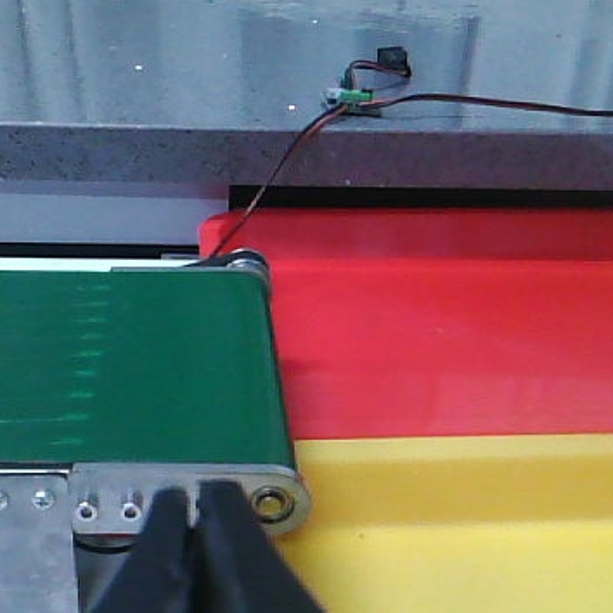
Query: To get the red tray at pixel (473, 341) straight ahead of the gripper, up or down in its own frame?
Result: Down
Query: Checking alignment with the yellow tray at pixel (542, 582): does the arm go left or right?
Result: Right
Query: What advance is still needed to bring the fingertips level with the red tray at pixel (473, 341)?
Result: About 0.366 meters
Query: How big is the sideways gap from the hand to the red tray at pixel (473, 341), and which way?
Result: Right: 0.159 meters
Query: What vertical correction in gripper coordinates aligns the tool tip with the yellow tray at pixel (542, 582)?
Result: Down: 0.141 meters
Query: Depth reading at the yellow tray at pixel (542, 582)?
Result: About 0.333 meters
